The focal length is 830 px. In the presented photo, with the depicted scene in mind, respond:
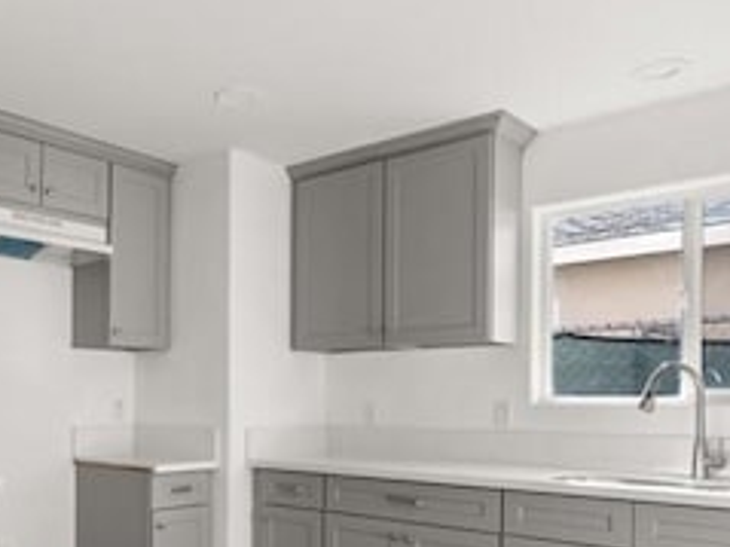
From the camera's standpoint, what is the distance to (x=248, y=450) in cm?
393

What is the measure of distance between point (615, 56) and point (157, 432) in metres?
2.60

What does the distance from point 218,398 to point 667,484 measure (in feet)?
6.37

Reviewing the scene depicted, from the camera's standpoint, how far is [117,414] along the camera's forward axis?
4.14m

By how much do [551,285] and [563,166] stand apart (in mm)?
518

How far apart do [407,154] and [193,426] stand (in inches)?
64.3

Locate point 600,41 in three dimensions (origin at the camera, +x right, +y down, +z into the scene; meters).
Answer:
(0.74, -0.74, 3.10)

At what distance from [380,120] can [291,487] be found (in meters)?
1.69

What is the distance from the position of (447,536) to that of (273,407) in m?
1.21

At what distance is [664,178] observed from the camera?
3705 millimetres

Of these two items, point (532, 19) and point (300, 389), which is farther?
point (300, 389)

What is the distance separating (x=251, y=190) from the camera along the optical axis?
417 centimetres

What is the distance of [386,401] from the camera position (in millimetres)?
4249

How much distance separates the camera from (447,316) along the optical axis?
380 cm

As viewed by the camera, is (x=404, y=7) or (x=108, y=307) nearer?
(x=404, y=7)

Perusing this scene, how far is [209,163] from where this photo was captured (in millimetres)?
4134

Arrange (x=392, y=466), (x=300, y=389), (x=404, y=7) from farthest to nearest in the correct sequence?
1. (x=300, y=389)
2. (x=392, y=466)
3. (x=404, y=7)

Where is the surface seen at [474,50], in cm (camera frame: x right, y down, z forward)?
(34, -74, 313)

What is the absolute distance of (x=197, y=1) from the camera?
2.62 metres

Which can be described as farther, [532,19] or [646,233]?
[646,233]

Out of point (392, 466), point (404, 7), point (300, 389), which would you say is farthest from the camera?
point (300, 389)

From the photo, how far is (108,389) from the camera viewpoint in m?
4.11

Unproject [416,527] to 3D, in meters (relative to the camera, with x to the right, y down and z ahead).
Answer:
(0.20, 1.06, 3.38)
